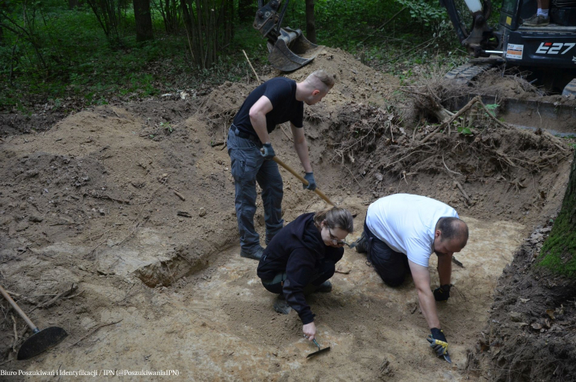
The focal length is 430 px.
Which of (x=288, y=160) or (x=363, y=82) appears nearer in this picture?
(x=288, y=160)

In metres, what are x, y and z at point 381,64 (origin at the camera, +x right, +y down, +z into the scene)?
(1.96, -2.64, 8.95)

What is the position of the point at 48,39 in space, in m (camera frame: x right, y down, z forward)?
(-5.71, -3.61, 10.19)

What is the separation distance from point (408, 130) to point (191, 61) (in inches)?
204

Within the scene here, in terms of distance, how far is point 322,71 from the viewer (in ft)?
11.0

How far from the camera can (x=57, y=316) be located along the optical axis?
2924 mm

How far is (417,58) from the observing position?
928cm

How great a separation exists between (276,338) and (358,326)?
644 mm

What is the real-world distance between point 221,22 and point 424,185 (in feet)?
19.8

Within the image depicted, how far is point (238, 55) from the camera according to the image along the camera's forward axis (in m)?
9.51

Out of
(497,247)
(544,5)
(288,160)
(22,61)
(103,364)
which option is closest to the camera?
(103,364)

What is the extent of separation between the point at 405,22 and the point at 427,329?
31.9ft

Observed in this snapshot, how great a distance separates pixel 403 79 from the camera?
759 cm

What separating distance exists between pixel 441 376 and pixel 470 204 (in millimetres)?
2550

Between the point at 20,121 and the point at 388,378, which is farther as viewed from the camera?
the point at 20,121

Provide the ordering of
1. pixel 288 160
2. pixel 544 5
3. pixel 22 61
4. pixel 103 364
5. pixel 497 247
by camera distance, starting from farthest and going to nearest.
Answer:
pixel 22 61, pixel 544 5, pixel 288 160, pixel 497 247, pixel 103 364

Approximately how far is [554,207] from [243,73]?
19.8ft

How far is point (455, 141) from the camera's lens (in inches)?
199

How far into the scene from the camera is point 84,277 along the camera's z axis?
3.27 metres

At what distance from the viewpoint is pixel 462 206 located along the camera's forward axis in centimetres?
488

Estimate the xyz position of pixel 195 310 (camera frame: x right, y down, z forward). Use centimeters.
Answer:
(-73, 94, 336)

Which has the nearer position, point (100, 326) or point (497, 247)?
point (100, 326)

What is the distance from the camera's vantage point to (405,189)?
17.1 ft
